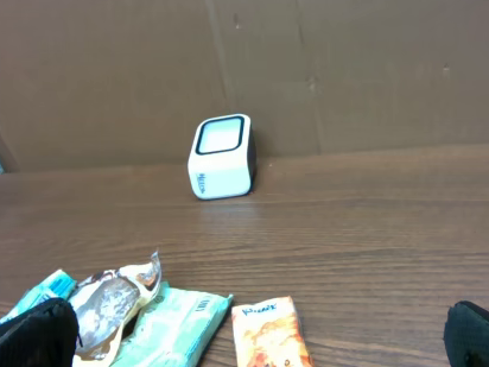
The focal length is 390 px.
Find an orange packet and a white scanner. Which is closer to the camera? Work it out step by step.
Orange packet: at (272, 345), depth ~ 27.7 cm
White scanner: at (222, 154), depth ~ 54.9 cm
Comparison: 27.7 < 54.9
Answer: orange packet
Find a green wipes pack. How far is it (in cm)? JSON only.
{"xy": [166, 336], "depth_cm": 31.1}
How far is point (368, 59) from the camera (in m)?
0.553
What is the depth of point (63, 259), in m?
0.504
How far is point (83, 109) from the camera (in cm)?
78.0
